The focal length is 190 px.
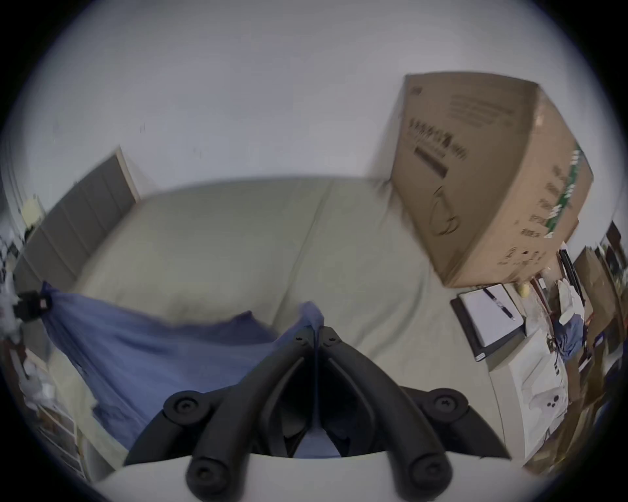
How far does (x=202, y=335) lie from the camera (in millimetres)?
305

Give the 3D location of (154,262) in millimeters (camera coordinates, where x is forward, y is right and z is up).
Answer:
(451, -508, -36)

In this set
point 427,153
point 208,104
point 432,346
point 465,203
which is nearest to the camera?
point 432,346

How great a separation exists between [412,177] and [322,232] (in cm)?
40.1

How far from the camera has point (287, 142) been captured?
71.3cm

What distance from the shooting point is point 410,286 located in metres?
0.401

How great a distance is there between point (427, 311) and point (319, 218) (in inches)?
15.99

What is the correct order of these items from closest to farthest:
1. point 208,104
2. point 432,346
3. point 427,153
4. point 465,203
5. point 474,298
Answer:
point 432,346
point 465,203
point 474,298
point 427,153
point 208,104

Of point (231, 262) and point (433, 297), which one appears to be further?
point (231, 262)

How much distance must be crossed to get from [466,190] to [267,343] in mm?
522

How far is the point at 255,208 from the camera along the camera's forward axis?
2.046 feet

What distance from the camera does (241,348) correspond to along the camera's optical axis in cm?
28.3

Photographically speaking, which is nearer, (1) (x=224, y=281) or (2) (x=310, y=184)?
(1) (x=224, y=281)

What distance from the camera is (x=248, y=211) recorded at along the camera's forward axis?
2.005ft

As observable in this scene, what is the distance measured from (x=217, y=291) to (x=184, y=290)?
0.100 metres

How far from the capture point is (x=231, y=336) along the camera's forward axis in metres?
0.310

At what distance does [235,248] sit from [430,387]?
56.3cm

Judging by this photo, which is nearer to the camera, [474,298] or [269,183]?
[474,298]

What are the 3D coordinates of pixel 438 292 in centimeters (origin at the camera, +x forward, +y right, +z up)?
(38.4, 30.5, -10.2)

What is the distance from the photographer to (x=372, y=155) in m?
0.740

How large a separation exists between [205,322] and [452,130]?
2.433 feet

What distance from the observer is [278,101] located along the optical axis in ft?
1.904

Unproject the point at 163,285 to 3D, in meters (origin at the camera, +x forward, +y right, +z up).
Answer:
(0.395, -0.410, -0.093)
